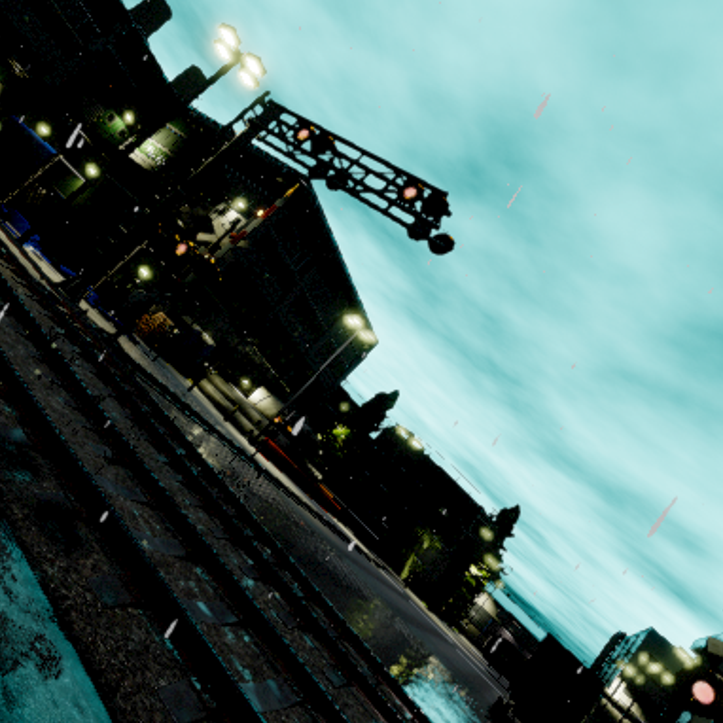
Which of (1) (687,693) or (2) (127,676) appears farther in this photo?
(1) (687,693)

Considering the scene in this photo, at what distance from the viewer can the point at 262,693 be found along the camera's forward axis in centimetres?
558

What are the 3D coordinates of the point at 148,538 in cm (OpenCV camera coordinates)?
(-220, 176, 634)

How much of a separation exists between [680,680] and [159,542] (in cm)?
985

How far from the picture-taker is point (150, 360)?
24657mm

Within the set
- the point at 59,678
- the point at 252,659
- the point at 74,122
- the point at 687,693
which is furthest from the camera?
the point at 74,122

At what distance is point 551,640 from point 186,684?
22401 millimetres

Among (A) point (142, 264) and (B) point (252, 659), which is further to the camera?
(A) point (142, 264)

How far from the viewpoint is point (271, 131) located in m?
17.7

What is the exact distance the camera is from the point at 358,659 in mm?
10706

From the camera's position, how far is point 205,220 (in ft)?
116

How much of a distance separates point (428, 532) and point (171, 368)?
4401 cm

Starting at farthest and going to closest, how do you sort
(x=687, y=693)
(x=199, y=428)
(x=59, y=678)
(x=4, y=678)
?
(x=199, y=428) > (x=687, y=693) > (x=59, y=678) > (x=4, y=678)

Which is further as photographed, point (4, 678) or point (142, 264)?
point (142, 264)

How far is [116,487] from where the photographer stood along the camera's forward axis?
682 centimetres

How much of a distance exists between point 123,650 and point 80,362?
825 cm

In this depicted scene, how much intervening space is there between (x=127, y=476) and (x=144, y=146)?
1733 inches

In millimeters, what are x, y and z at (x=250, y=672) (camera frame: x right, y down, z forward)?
(-1027, 2731, 5790)

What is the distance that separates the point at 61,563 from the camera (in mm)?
4370

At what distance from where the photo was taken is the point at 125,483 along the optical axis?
7.24 metres

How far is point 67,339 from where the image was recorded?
12.0 metres

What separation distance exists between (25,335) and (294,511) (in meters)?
19.4

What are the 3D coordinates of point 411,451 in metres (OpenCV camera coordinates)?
(5.61, 10.16, 75.09)
